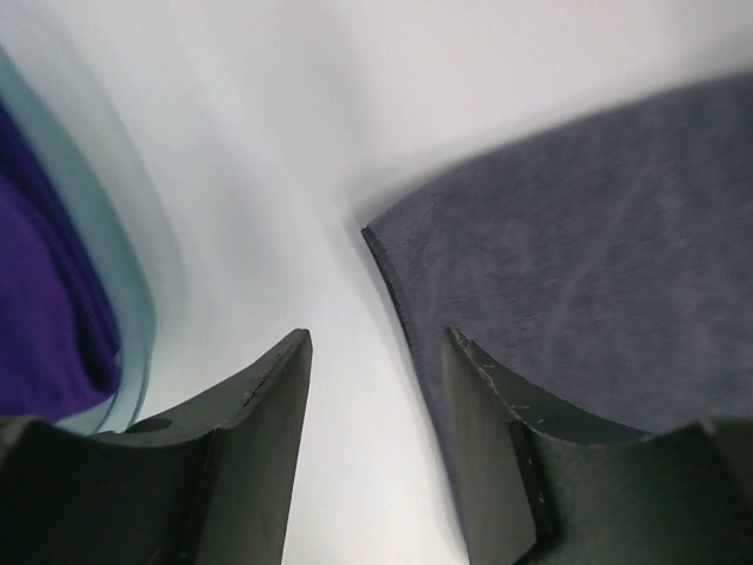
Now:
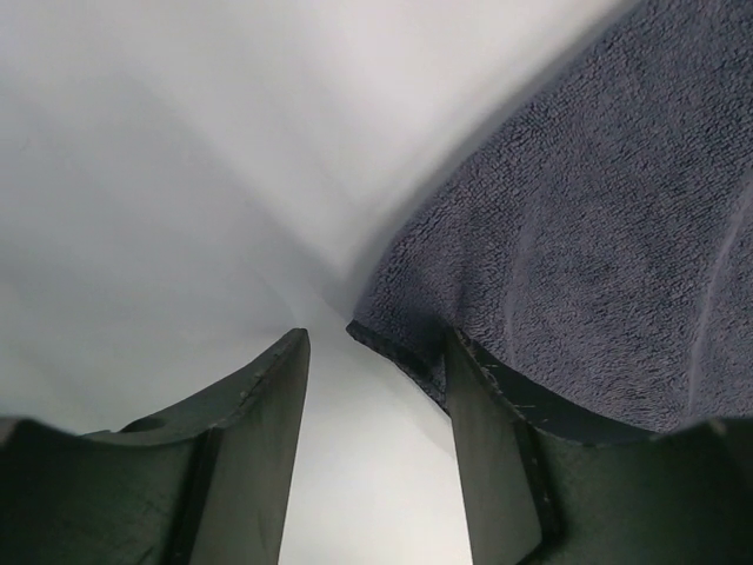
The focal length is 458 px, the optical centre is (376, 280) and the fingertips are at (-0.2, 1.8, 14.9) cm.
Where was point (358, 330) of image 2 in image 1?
[368, 233]
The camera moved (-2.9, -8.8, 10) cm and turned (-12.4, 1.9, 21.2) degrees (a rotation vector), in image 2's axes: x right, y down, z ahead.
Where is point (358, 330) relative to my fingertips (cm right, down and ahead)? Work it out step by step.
Match in image 1: (368, 233)
Lens distortion: small
Corrected for the turn = (368, 233) rotated by (12.4, -1.9, -21.2) degrees = (316, 140)
Disparity in y = 140 - 330 = -190 px
Pixels from centre = 140 - 280 = -140 px
Depth = (focal length * move down - pixels from centre * move ahead) / disparity = (458 * (-8.8) - (-140) * 10) / (-190) = (-4030.4 - (-1400)) / (-190) = -2630.4 / (-190) = 13.8 cm
Right of the camera = (x - centre x) * depth / focal length = (358 - 376) * 13.8 / 458 = -0.5 cm
Down from the camera = (y - centre y) * depth / focal length = (330 - 280) * 13.8 / 458 = 1.5 cm
From the fingertips = (right, down, depth) - fingertips = (-0.5, 1.5, 13.8) - (-0.2, 1.8, 14.9) = (-0.3, -0.3, -1.1) cm
If I closed now, would that point be between the fingertips? maybe
